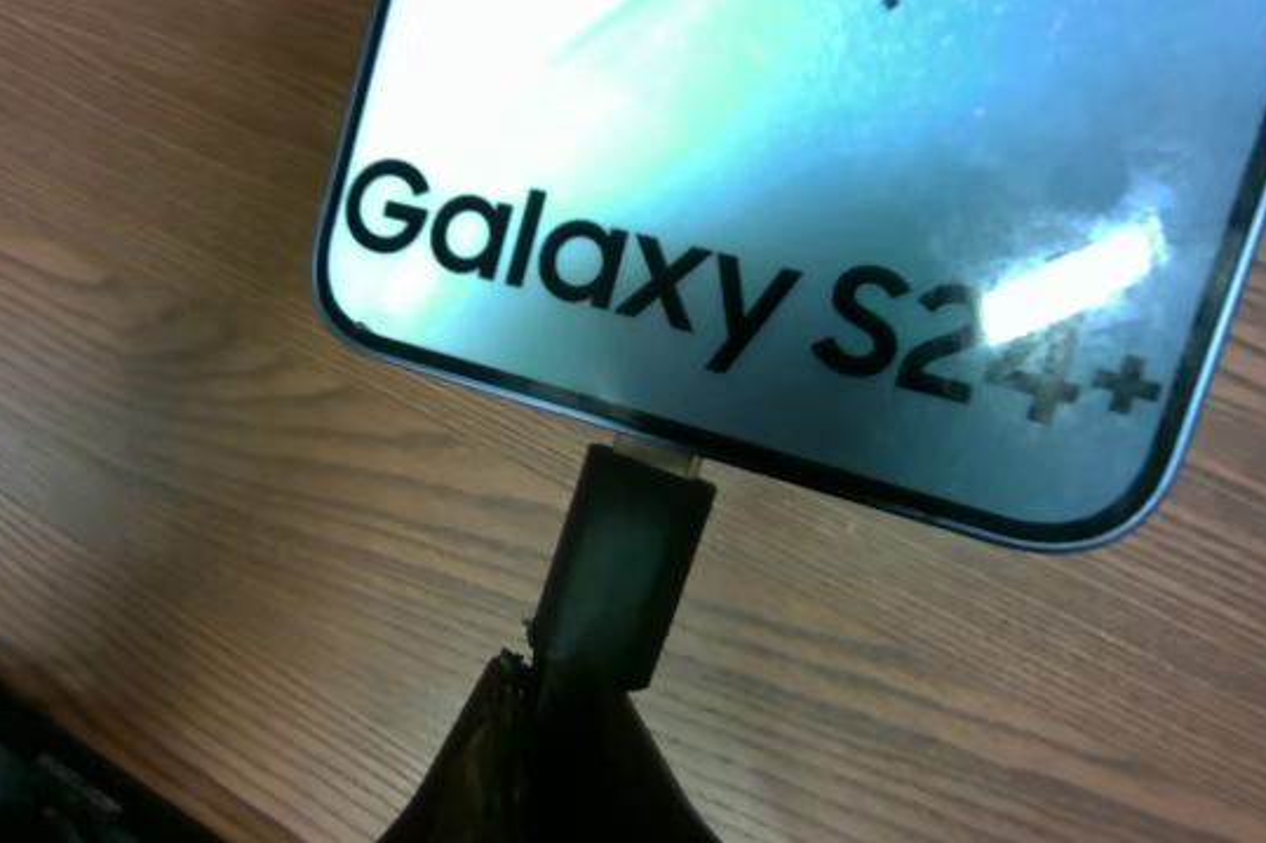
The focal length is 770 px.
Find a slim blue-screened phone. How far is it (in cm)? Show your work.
Pixel: (834, 235)
Endpoints: (318, 273), (1246, 273)
Span in pixels = 1246 - 318 = 928 px
True span: about 7.5 cm
Distance = focal length * true span / span in pixels = 770 * 7.5 / 928 = 6.2 cm
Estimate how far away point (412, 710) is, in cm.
30.3
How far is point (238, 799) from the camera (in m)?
0.33
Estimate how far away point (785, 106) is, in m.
0.06
